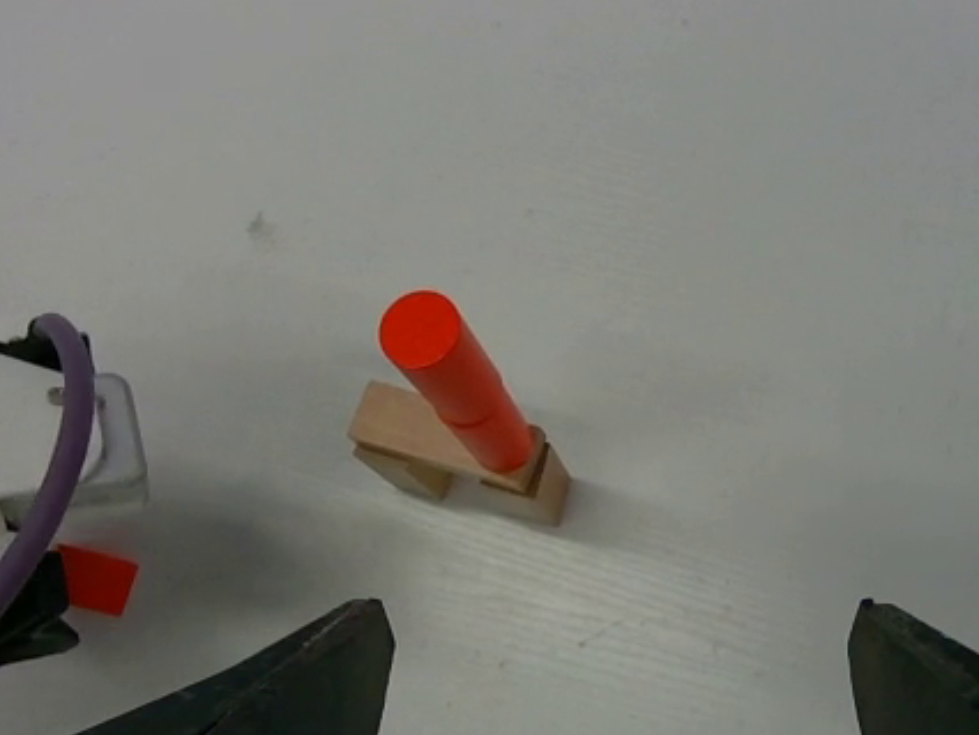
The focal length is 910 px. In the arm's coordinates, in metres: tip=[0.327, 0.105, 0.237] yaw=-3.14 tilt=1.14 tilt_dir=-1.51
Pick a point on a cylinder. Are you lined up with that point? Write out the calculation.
Cylinder: pixel (425, 337)
Where the gripper would land if it went straight down: (687, 701)
Gap right in the image ≈ -0.064 m
Gap up in the image ≈ 0.091 m
Image right, in the arm's axes = (cos(yaw), sin(yaw)) = (cos(-3.14), sin(-3.14)) = (-1.000, -0.002)
Image up, in the arm's axes = (-sin(yaw), cos(yaw)) = (0.002, -1.000)
Move = gap right · image right + gap up · image up = -0.064 · (-1.000, -0.002) + 0.091 · (0.002, -1.000) = (0.064, -0.091) m
Goal = tip + move = (0.327, 0.105) + (0.064, -0.091) = (0.391, 0.014) m
Length of the move = √(0.064² + (-0.091)²) = 0.111 m
Lined up (within 0.02 m)? 0.111 ≥ 0.02, so no
